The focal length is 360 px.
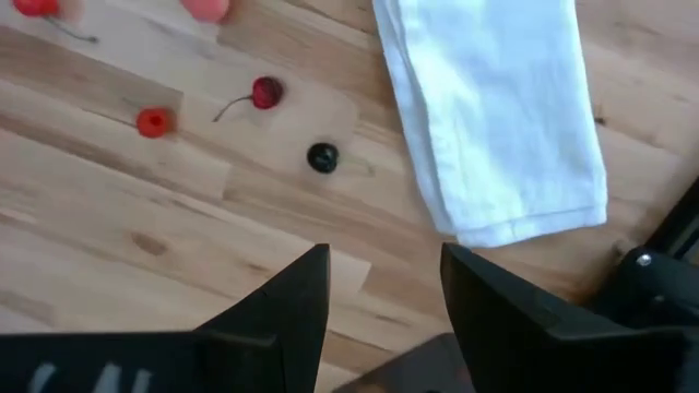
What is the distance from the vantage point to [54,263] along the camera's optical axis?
0.353m

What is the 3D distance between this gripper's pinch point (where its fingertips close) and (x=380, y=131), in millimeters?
183

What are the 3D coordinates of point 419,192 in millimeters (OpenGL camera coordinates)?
(52, 3, -294)

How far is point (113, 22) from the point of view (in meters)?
0.264

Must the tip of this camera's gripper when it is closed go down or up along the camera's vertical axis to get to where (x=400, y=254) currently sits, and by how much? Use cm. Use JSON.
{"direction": "down", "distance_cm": 3.3}

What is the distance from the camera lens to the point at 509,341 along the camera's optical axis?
0.067 meters

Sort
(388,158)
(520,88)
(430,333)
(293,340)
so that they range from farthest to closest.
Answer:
1. (430,333)
2. (388,158)
3. (520,88)
4. (293,340)

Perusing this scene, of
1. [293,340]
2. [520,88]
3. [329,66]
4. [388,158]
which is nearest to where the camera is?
[293,340]

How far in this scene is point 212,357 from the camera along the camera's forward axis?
0.122ft

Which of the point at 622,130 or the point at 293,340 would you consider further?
the point at 622,130

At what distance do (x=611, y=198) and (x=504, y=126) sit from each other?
11.4 centimetres

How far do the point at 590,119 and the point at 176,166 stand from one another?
1.062ft

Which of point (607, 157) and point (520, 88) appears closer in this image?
point (520, 88)

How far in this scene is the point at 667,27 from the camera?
23.6 cm

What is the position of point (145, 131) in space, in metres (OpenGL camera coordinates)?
(-0.163, 0.050, -0.272)

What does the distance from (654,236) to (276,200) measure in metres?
0.313

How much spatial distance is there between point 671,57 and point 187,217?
39.5 cm

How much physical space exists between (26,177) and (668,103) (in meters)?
0.531

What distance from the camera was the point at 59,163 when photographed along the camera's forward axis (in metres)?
0.311

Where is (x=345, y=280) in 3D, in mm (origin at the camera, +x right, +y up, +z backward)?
(-10, -78, -331)

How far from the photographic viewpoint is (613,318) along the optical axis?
286mm

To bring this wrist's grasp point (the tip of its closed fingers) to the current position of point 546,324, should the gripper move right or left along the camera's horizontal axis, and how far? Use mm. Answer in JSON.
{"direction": "right", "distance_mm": 21}

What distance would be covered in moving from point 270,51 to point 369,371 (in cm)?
32.0

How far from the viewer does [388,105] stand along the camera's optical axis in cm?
27.0

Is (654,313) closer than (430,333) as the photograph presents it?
Yes

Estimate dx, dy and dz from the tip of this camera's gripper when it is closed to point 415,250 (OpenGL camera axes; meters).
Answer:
(0.041, -0.029, -0.205)

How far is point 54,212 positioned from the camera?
1.084 ft
